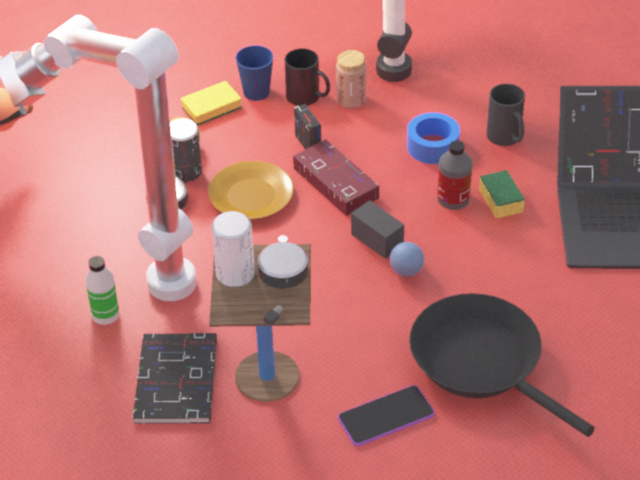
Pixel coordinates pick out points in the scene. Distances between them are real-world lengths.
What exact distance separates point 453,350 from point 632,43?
3.372ft

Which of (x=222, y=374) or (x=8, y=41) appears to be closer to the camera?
(x=222, y=374)

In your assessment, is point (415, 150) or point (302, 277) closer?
point (302, 277)

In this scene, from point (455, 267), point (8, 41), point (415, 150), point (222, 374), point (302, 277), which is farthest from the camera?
point (8, 41)

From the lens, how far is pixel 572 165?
3036 mm

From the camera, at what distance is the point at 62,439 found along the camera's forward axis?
2.627 meters

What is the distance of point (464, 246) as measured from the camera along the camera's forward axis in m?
2.947

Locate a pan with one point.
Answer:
(482, 350)

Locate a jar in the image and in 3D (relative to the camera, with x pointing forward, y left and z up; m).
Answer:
(351, 79), at (3.188, -0.067, 0.343)

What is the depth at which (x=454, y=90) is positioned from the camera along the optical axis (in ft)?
10.793

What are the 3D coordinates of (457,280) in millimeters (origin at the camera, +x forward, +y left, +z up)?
(2882, -265, -78)

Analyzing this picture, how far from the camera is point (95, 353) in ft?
9.077

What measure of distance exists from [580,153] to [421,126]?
34.5cm

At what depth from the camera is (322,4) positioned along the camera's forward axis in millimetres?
3524

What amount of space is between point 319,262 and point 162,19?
0.879 metres

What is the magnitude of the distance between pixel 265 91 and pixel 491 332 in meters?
0.820

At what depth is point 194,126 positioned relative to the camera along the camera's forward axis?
3031 millimetres

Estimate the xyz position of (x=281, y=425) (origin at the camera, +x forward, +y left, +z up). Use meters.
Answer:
(2.640, 0.068, -0.328)

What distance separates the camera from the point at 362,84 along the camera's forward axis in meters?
3.211
